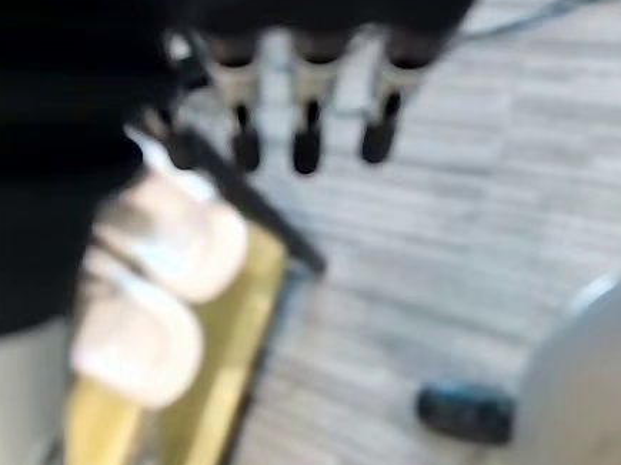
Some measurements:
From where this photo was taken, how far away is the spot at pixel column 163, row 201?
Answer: Somewhere near 42 cm.
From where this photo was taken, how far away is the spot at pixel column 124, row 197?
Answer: Somewhere near 44 cm.
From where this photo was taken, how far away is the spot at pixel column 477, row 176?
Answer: Somewhere near 67 cm.
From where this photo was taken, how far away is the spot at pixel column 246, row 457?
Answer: Somewhere near 65 cm.
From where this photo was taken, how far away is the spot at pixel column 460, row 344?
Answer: Somewhere near 60 cm.
